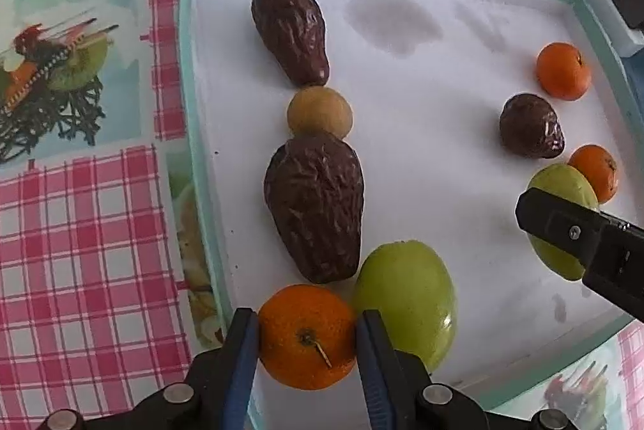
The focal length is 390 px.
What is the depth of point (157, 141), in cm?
16.3
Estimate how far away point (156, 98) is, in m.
0.168
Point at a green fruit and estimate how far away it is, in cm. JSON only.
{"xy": [404, 280], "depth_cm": 13.0}
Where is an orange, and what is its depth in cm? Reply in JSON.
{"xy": [308, 329], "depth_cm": 11.7}
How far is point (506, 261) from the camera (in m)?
0.180
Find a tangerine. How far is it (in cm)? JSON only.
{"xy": [591, 159], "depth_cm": 17.9}
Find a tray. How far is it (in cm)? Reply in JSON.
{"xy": [429, 104], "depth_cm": 19.1}
